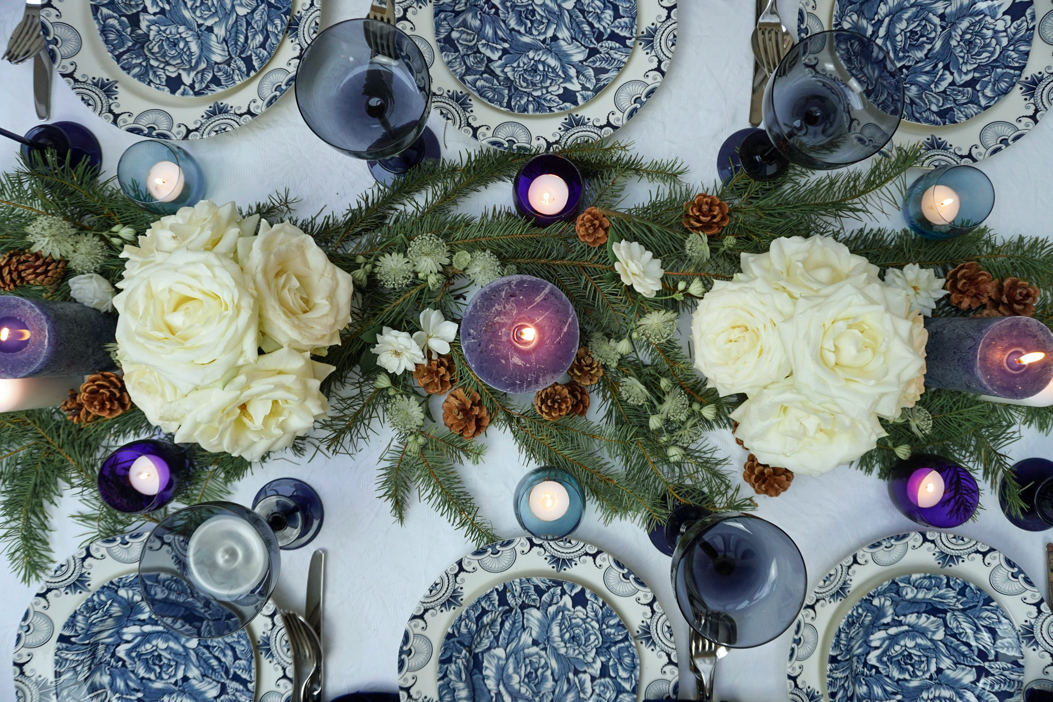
Width of the teal glass votive holder near <947, 201> please. (Unit: cm)

5.7

Tell me the width of the lavender pillar candle near <519, 334> in the real world. (Unit: cm)

7.6

What's the camera depth reading for the cream rose bloom near <258, 406> (cm)?

42.8

Longest dimension, the wine glass base near <406, 158> vs the cream rose bloom near <258, 406>: which is greater?

cream rose bloom

Quick check: how far is the wine glass base near <406, 158> from the lavender pillar candle near <519, 334> (cm)?

19.9

